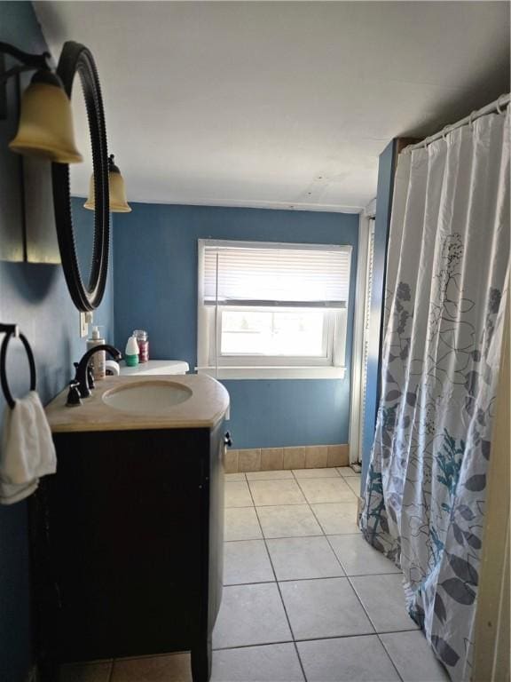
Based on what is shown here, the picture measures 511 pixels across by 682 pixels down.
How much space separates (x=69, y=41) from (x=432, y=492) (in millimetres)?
1906

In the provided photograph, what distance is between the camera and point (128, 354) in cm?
253

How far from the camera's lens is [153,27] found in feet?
3.44

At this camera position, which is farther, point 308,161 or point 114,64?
point 308,161

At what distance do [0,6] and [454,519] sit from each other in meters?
1.86

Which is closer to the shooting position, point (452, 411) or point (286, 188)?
point (452, 411)

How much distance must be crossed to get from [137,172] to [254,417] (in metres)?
1.81

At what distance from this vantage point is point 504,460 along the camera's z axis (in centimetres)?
113

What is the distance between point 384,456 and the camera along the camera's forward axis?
183 centimetres

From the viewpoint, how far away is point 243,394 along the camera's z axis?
2855 millimetres

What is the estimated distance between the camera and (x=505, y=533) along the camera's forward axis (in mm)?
1107

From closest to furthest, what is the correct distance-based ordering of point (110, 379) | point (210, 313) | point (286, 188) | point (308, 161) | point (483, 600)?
1. point (483, 600)
2. point (110, 379)
3. point (308, 161)
4. point (286, 188)
5. point (210, 313)

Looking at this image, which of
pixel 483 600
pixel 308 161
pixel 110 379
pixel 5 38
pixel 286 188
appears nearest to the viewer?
pixel 5 38

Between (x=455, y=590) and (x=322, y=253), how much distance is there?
2122mm

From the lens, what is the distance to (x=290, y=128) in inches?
63.1

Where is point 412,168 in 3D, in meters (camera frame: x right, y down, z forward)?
(0.67, -0.74, 1.63)

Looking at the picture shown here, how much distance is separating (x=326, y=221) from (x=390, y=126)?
47.0 inches

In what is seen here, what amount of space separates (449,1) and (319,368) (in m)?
2.20

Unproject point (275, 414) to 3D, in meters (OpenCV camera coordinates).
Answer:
(0.15, 0.55, 2.90)

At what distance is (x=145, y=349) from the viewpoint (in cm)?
265

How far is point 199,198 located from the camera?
8.46 ft

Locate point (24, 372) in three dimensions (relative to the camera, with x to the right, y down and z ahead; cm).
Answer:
(-62, 9, 104)

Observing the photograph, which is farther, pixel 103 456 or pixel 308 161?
pixel 308 161
